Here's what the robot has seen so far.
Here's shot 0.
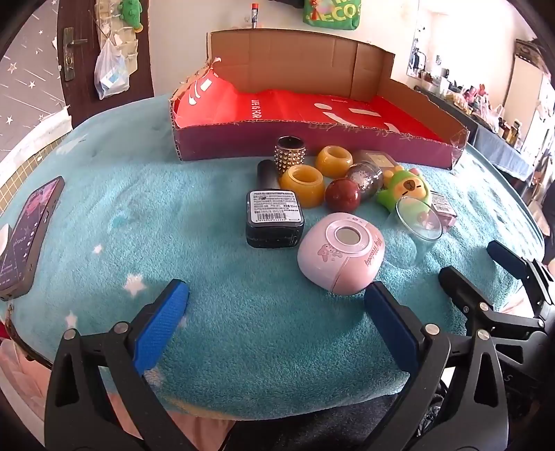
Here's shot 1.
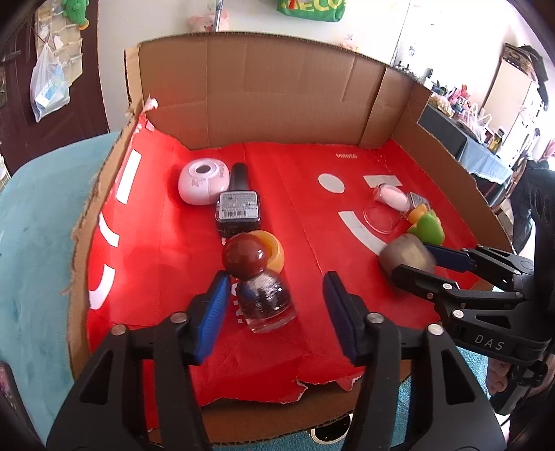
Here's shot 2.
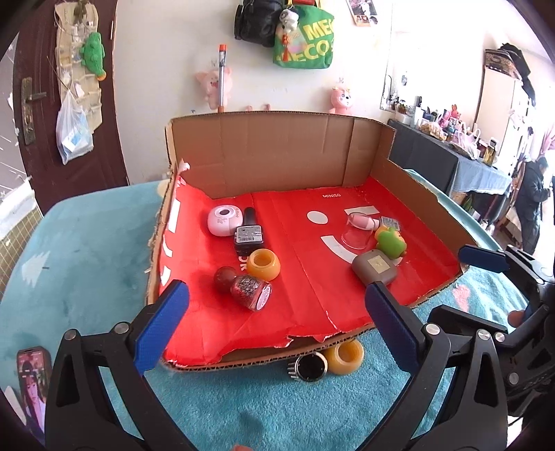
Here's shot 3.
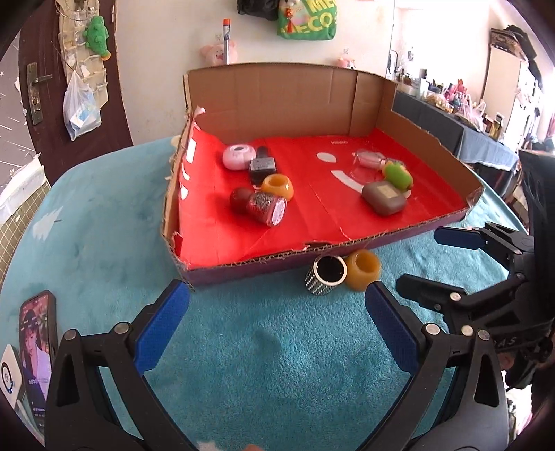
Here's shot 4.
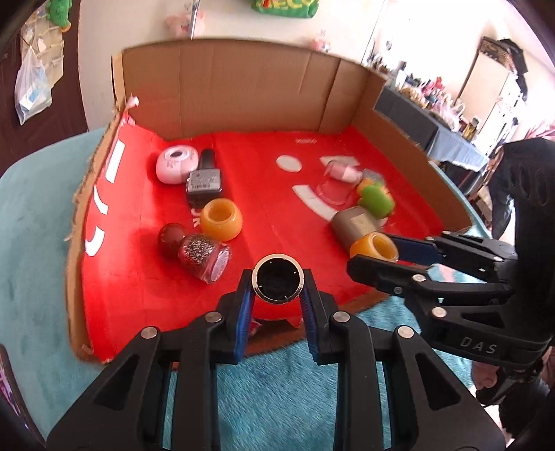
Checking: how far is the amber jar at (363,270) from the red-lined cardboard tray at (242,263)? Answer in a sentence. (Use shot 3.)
The actual distance between the amber jar at (363,270) and the red-lined cardboard tray at (242,263) is close to 10 centimeters.
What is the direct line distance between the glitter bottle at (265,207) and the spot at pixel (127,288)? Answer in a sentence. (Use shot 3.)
The straight-line distance between the glitter bottle at (265,207) and the spot at pixel (127,288) is 15 centimeters.
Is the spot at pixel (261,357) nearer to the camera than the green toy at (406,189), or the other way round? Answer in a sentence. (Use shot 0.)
Of the two, the green toy at (406,189) and the spot at pixel (261,357), the one nearest the camera is the spot at pixel (261,357).
